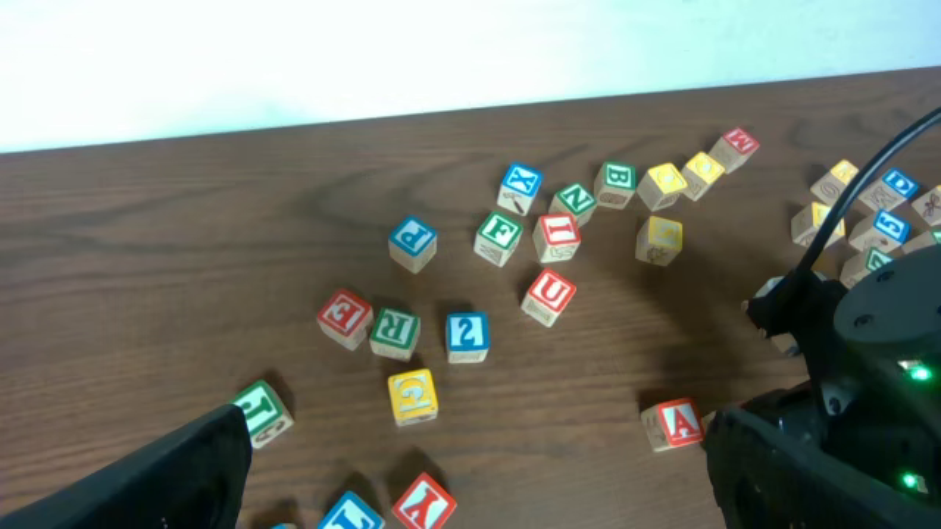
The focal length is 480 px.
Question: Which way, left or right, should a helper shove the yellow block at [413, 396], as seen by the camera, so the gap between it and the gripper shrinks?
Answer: right

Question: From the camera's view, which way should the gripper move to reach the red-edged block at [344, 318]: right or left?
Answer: left

